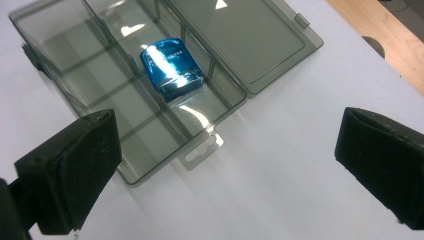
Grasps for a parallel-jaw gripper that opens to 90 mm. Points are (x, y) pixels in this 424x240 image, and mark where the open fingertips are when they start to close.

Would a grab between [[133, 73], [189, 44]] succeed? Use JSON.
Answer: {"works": false, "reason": "blocked"}

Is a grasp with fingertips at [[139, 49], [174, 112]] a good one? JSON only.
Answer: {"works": true}

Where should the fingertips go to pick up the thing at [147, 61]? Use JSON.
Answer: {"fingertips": [[153, 41], [190, 105]]}

